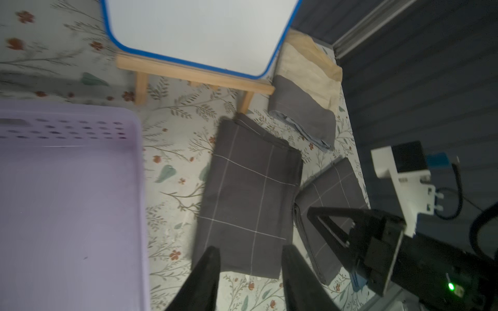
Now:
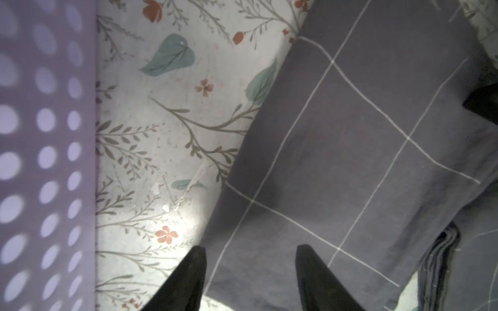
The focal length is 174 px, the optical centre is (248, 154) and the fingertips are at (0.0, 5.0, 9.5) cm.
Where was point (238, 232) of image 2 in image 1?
[209, 237]
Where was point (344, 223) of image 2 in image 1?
[254, 219]
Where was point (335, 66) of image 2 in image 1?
[230, 160]
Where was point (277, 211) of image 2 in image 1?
[224, 221]
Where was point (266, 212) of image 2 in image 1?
[219, 224]
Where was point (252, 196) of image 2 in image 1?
[212, 218]
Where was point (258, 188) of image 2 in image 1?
[213, 213]
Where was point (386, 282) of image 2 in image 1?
[280, 239]
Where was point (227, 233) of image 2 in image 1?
[204, 239]
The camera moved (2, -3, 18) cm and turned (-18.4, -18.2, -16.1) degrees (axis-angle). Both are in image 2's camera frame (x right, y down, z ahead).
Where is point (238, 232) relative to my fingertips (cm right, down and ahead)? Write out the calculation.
Same point in image 1: (209, 237)
Lens distortion: small, but non-square pixels can throw off triangulation
Estimated depth: about 12.0 cm
Right of the camera: about -0.7 cm
Down from the camera: about 5.0 cm
Offset = (right, down, depth) - fingertips = (-0.7, 5.0, 12.0) - (0.0, 5.0, 9.5) = (-0.7, 0.0, 2.5) cm
Between the fingers? no
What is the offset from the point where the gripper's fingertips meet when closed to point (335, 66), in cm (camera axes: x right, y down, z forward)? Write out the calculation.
Same point in image 1: (230, 160)
Lens distortion: small
Corrected for the turn = (230, 160) rotated by (18.4, 18.2, 16.1) degrees = (293, 105)
Shift in x = 293 - 335 = -42 px
Pixels from centre = 293 - 248 = 45 px
Depth = (focal length * move right - pixels from centre * move ahead) / shift = (174 * 2 - 45 * 18) / (-42) = (348 - 810) / (-42) = -462 / (-42) = 11.0 cm
Right of the camera: about 5.5 cm
Down from the camera: about -5.3 cm
Offset = (right, down, depth) - fingertips = (5.5, -5.3, 11.0) - (0.0, 5.0, 9.5) = (5.5, -10.3, 1.5) cm
Between the fingers? no
